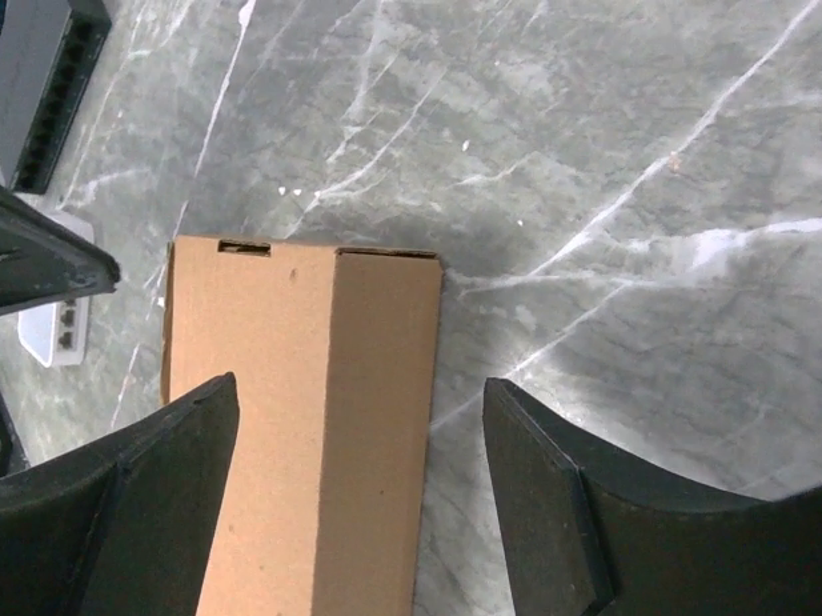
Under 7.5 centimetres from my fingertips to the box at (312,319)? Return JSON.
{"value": true}
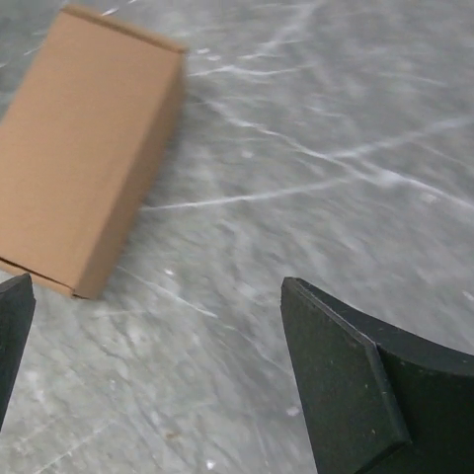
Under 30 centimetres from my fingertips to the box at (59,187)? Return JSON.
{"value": true}
